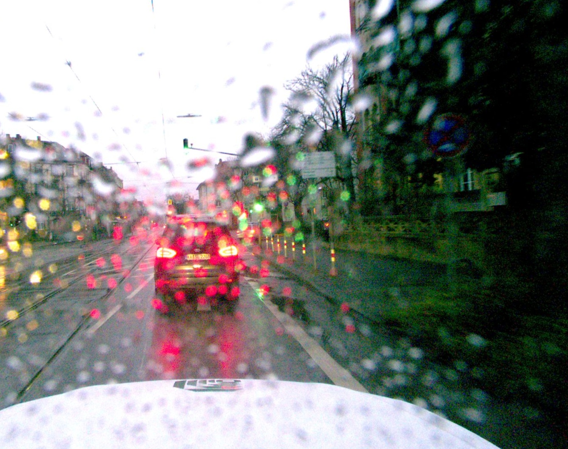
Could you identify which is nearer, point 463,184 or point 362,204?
point 463,184

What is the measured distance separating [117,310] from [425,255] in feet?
30.8

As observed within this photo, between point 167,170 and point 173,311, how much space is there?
96.8 ft

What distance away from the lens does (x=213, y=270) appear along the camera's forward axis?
798 cm

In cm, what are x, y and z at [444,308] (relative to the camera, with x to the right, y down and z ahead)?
(191, 103, 562)

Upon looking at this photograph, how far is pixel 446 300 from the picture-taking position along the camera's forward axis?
5671 mm

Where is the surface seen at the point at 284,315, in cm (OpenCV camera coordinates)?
(-5, 148, 699)

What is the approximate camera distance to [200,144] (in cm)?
2368

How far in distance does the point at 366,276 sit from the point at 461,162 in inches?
165

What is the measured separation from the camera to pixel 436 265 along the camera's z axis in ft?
39.3

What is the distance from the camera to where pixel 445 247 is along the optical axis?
12396 mm

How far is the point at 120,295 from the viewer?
8397mm

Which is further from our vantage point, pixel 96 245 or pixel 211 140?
pixel 96 245

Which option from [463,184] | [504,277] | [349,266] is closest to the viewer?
[504,277]

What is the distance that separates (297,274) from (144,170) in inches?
1048

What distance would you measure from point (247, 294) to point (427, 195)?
1049 centimetres

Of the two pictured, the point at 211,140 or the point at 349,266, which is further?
the point at 211,140

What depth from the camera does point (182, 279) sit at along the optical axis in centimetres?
790

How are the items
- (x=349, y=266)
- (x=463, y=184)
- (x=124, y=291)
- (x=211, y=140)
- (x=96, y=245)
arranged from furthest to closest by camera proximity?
1. (x=96, y=245)
2. (x=211, y=140)
3. (x=463, y=184)
4. (x=349, y=266)
5. (x=124, y=291)

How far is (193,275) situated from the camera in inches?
310

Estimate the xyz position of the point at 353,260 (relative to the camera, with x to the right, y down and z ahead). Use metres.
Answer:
(2.11, 1.15, 14.08)

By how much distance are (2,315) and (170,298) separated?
10.0ft

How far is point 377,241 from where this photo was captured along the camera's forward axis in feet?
52.2
